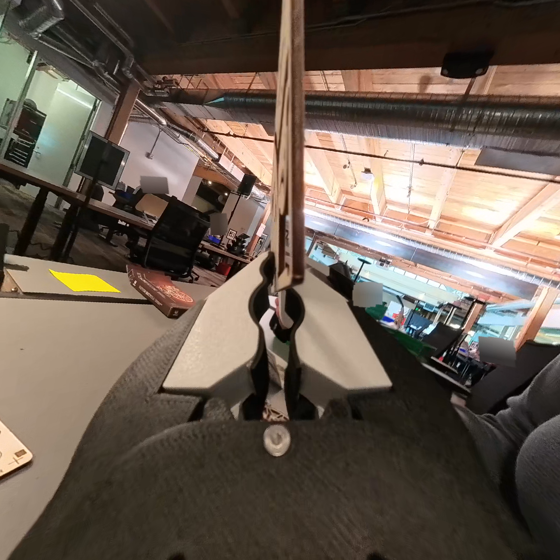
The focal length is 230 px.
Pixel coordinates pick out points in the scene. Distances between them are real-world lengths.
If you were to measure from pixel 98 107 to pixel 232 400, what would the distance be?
680.4cm

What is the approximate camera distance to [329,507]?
0.136 ft

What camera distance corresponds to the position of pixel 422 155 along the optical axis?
3.766 metres

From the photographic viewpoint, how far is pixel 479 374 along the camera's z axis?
3898 mm

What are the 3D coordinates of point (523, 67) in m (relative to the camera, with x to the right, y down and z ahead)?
(2.268, -1.972, 2.184)

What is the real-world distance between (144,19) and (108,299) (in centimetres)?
498.6

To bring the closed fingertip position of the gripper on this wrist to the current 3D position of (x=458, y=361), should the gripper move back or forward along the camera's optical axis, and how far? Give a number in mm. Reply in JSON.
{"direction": "forward", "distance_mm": 4655}

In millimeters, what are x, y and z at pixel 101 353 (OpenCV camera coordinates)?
(-197, 81, 259)

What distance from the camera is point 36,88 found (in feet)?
13.488

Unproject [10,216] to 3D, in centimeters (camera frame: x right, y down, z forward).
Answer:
(-341.7, -80.3, 297.4)

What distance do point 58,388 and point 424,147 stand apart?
15.291 feet

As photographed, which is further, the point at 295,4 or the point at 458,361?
the point at 458,361

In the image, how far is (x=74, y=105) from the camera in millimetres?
4590

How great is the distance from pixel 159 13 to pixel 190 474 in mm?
4794

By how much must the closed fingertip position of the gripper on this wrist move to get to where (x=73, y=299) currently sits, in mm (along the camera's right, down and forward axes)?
(-304, 44, 193)

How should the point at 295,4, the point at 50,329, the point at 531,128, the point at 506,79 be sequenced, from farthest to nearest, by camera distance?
the point at 506,79 → the point at 531,128 → the point at 50,329 → the point at 295,4

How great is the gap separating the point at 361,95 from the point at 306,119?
0.682 m

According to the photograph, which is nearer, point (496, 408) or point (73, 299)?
point (73, 299)

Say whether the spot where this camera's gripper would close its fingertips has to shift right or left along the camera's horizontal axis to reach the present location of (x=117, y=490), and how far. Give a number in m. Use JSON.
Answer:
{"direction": "left", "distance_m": 0.030}

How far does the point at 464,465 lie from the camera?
50 mm

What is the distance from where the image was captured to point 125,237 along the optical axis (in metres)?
4.789

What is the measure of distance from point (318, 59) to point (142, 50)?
323.3 cm

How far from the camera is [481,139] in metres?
2.076

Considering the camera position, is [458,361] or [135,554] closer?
[135,554]

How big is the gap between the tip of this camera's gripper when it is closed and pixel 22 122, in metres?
6.586

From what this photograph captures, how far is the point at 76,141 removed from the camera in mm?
4741

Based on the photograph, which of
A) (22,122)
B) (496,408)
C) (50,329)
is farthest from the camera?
(22,122)
